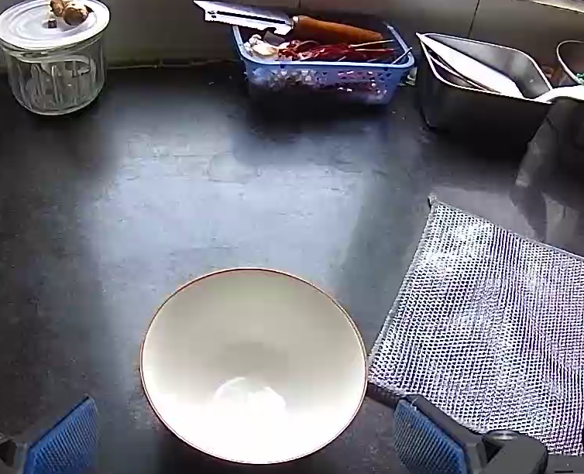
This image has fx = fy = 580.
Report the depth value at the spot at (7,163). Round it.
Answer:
roughly 0.44 m
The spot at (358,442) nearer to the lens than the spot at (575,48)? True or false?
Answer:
true
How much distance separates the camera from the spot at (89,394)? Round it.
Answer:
roughly 0.32 m
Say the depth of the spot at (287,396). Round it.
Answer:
roughly 0.30 m
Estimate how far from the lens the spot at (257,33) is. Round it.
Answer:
roughly 0.53 m
